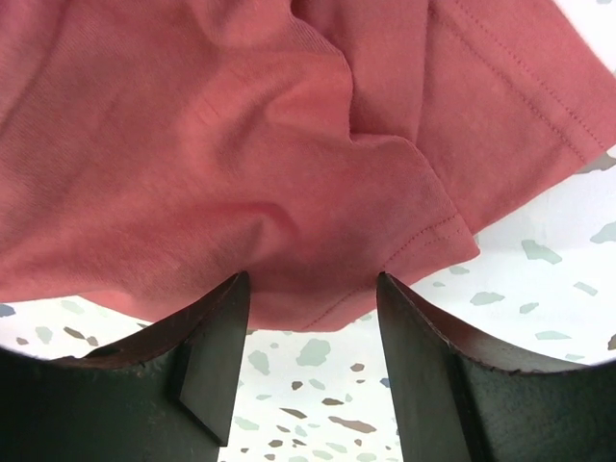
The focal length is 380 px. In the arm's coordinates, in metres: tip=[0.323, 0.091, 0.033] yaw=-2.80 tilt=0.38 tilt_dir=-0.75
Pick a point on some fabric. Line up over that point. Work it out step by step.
Fabric: pixel (311, 144)
Going straight down, the gripper lands at: (316, 270)
Error right in the picture ≈ -0.002 m
Error up in the picture ≈ 0.052 m
Picture right, in the arm's axes = (cos(yaw), sin(yaw)) = (cos(-2.80), sin(-2.80)) = (-0.942, -0.335)
Picture up, in the arm's axes = (-sin(yaw), cos(yaw)) = (0.335, -0.942)
Move = error right × picture right + error up × picture up = -0.002 × (-0.942, -0.335) + 0.052 × (0.335, -0.942) = (0.019, -0.048) m
Target = tip + move = (0.323, 0.091) + (0.019, -0.048) = (0.342, 0.043) m
Distance to move = √(0.019² + (-0.048)²) = 0.052 m
Lined up before the move (within 0.02 m)? 0.052 ≥ 0.02, so no
